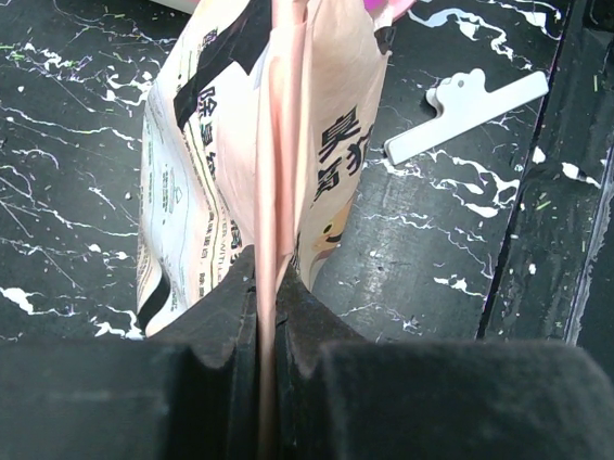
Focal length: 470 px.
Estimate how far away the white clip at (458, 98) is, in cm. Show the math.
Physical span ~ 4.5 cm
Edges: (449, 79), (472, 128)
Span in the image = sqrt((472 - 449)**2 + (128 - 79)**2) = 54 px
Distance = focal length * physical span / span in the image = 470 * 4.5 / 54 = 39.2 cm
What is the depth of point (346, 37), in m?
0.134
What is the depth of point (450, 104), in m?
0.376
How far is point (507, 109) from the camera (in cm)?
38.5
